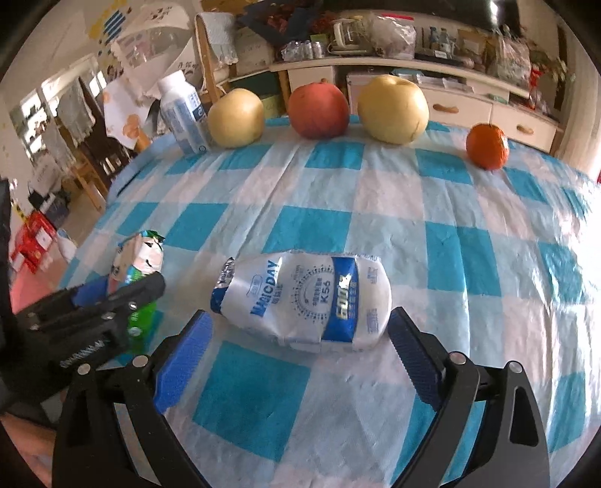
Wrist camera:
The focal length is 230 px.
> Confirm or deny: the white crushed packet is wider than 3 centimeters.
yes
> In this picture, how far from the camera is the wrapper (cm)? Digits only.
14.1
